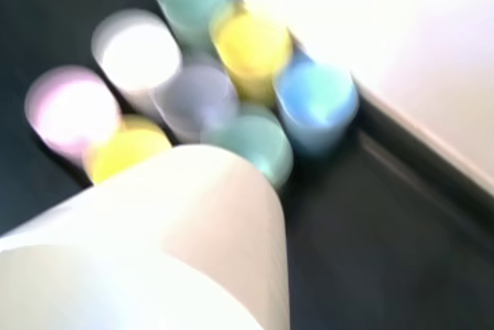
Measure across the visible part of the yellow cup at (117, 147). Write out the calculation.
Physical span: about 7.5 cm
Endpoints: (84, 165), (158, 127)
Span in pixels = sqrt((158 - 84)^2 + (165 - 127)^2) = 83 px
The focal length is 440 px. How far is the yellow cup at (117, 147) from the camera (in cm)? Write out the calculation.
Distance from the camera = focal length * physical span / span in pixels = 440 * 7.5 / 83 = 39.8 cm
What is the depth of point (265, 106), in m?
0.44
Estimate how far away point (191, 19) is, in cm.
43.7
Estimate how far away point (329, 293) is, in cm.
44.3
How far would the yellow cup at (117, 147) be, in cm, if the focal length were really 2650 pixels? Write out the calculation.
Distance from the camera = focal length * physical span / span in pixels = 2650 * 7.5 / 83 = 239.5 cm
